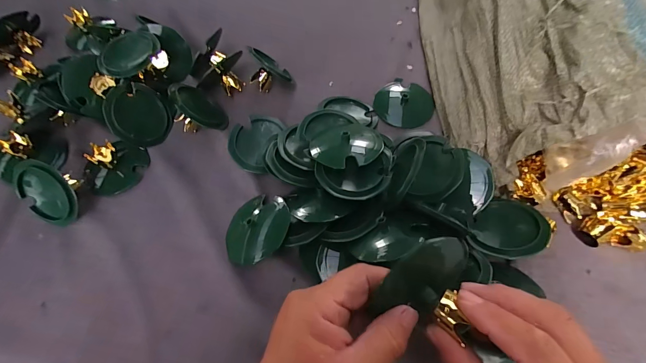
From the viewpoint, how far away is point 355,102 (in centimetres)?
40.7

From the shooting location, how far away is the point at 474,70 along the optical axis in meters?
0.359

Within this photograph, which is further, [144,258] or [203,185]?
[203,185]

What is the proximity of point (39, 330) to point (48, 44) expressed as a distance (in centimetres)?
44.9

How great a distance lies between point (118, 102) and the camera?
37.0 cm

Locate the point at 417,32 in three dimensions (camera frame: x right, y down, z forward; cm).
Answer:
(14.5, -22.9, 48.5)

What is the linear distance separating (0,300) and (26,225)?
82 millimetres

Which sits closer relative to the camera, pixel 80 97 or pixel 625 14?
pixel 625 14

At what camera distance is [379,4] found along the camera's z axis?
0.531 m

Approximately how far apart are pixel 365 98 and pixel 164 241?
303 mm

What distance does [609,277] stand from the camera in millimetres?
308

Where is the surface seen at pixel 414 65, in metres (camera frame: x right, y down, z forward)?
(0.130, -0.165, 0.452)

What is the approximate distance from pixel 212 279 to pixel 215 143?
16.5 centimetres

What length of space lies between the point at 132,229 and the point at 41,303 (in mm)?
108

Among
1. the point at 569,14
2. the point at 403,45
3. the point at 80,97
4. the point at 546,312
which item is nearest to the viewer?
the point at 546,312

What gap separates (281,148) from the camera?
0.353 meters

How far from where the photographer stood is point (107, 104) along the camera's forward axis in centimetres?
36.1

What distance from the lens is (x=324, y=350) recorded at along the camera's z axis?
173 mm

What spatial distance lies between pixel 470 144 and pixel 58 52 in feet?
2.132

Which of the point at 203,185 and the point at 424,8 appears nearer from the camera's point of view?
the point at 203,185

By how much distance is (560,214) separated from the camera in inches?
13.18

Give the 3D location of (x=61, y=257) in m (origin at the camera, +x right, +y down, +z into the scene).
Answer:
(-0.284, 0.083, 0.343)

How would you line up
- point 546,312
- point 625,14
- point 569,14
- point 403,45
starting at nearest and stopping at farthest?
point 546,312
point 625,14
point 569,14
point 403,45
